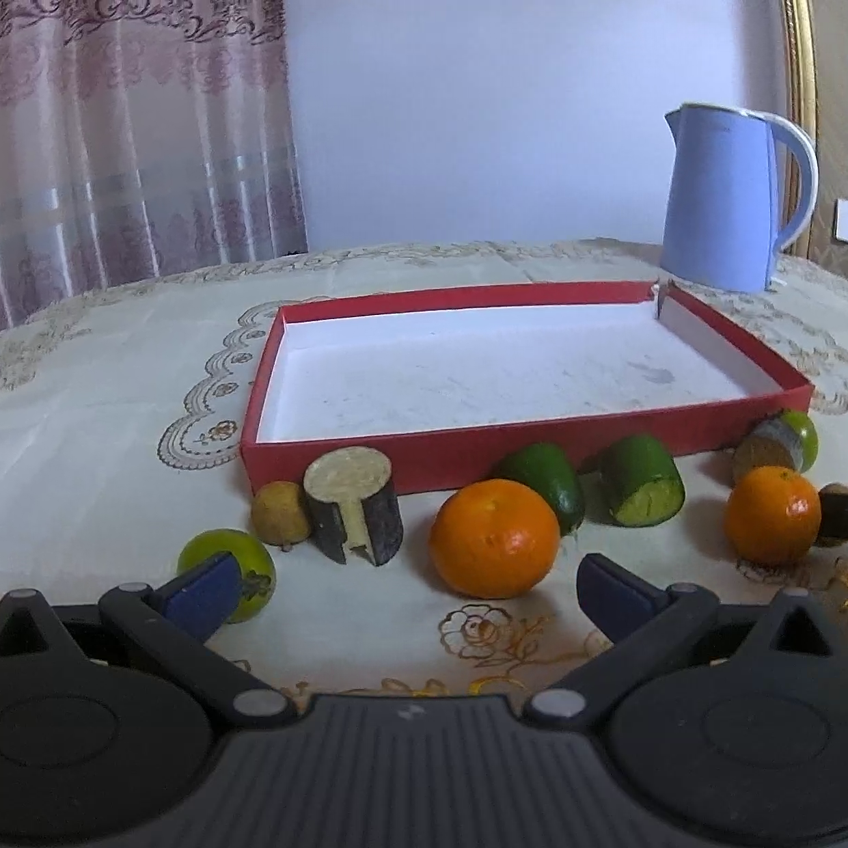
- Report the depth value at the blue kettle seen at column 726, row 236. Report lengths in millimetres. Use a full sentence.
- The z-distance from the camera to the blue kettle seen at column 726, row 236 is 493 millimetres.
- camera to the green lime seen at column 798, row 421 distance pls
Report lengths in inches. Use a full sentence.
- The camera sees the green lime seen at column 798, row 421 at a depth of 8.3 inches.
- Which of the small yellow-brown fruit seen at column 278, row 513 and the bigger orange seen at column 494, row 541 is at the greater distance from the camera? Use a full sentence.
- Of the small yellow-brown fruit seen at column 278, row 513 and the bigger orange seen at column 494, row 541, the one with the larger depth is the small yellow-brown fruit.
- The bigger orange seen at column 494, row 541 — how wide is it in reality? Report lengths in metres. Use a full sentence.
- For the bigger orange seen at column 494, row 541, the width is 0.046 metres.
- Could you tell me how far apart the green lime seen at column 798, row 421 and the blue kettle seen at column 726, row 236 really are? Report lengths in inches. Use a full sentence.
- The actual distance between the green lime seen at column 798, row 421 and the blue kettle seen at column 726, row 236 is close to 15.9 inches.
